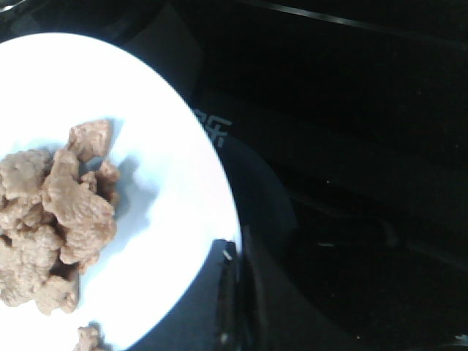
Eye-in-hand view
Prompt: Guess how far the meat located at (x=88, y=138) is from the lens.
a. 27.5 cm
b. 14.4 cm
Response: b.

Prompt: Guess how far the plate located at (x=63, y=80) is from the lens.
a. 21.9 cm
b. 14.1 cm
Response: b.

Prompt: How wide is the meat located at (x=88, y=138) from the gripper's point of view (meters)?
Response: 0.013 m

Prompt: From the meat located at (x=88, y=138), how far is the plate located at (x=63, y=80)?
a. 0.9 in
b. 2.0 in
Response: a.

